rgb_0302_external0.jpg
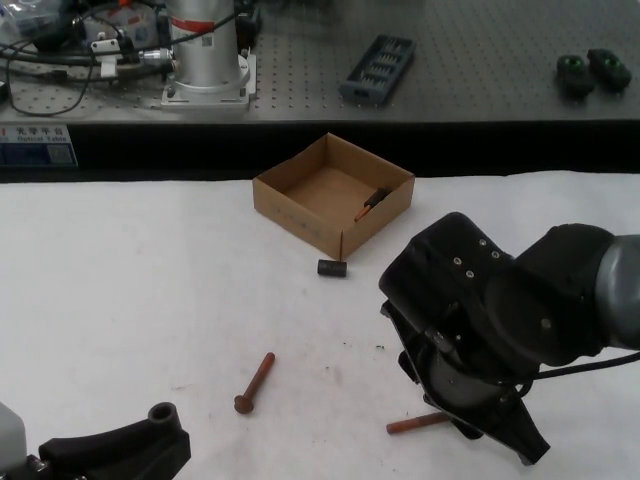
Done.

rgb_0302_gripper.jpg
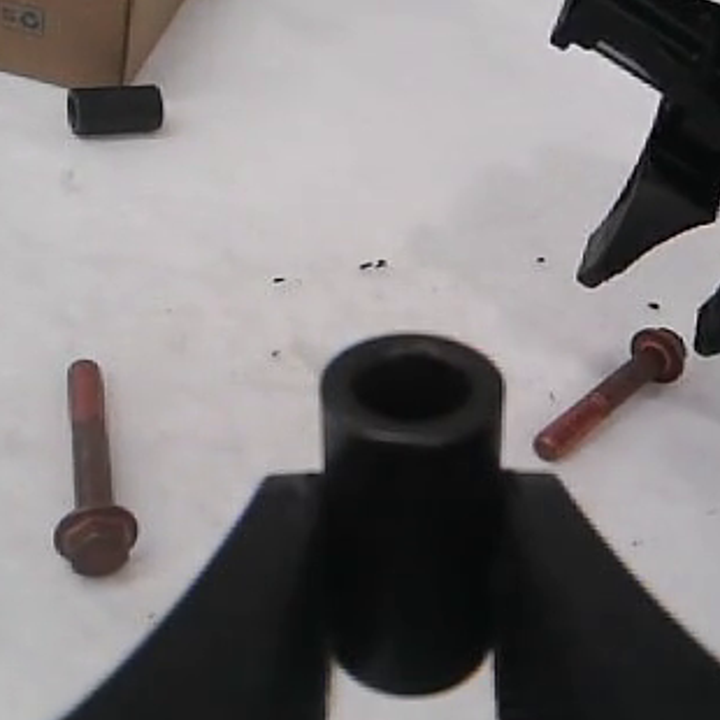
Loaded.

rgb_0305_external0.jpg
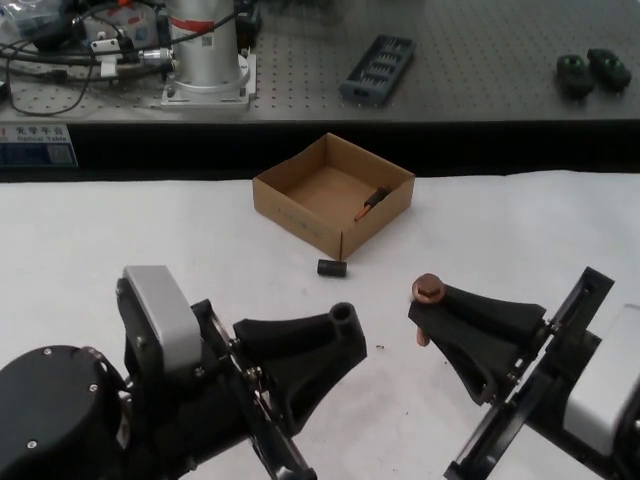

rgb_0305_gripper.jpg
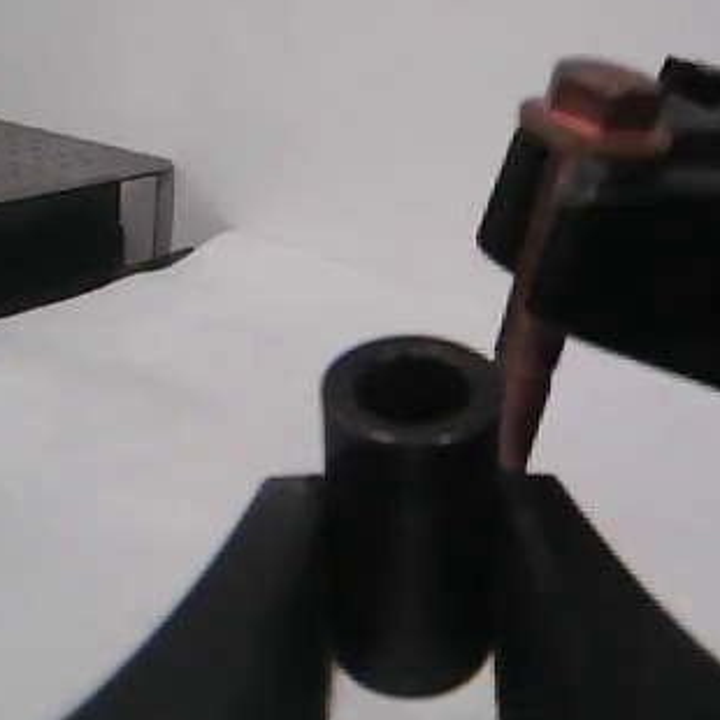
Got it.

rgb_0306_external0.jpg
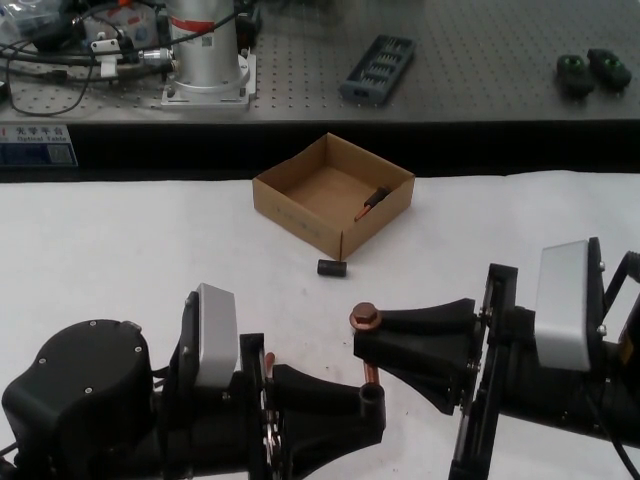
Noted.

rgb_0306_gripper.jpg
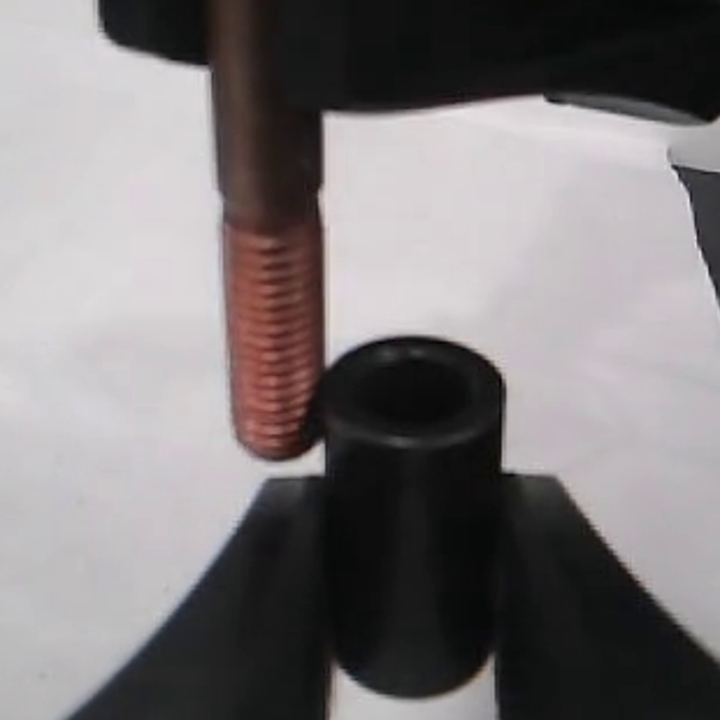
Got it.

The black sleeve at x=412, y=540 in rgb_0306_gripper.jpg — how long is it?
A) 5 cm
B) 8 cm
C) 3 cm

C

